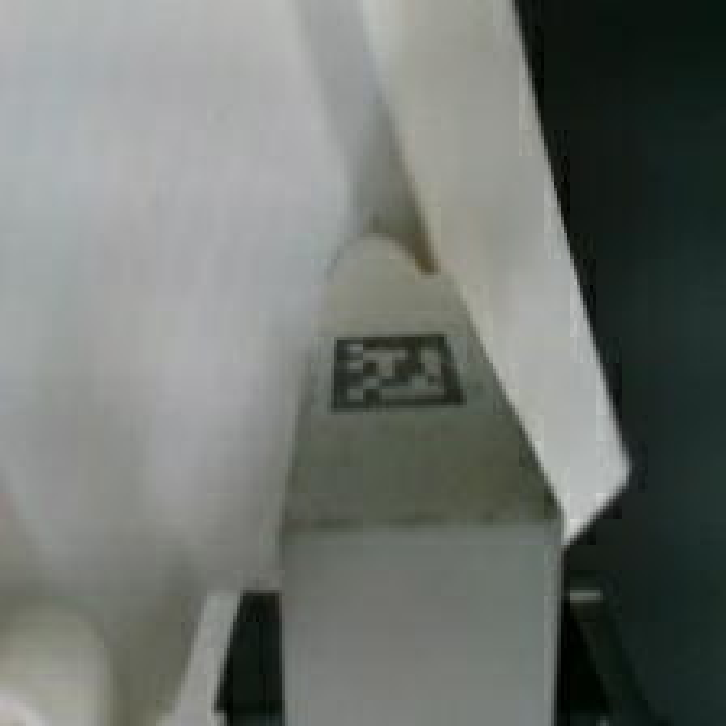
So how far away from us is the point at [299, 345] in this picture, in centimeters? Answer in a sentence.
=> In camera coordinates, the point at [299, 345] has a depth of 14.5 centimeters.
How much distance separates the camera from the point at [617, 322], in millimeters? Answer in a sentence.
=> The point at [617, 322] has a depth from the camera of 150 millimeters.
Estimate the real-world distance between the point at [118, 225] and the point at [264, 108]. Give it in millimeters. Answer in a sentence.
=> The point at [118, 225] and the point at [264, 108] sit about 43 millimeters from each other.
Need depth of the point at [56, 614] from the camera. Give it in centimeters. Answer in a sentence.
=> The range from the camera to the point at [56, 614] is 15.1 centimeters.
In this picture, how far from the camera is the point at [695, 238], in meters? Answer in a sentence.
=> The distance between the lens and the point at [695, 238] is 0.147 meters.
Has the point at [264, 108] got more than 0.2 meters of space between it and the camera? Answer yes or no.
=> No
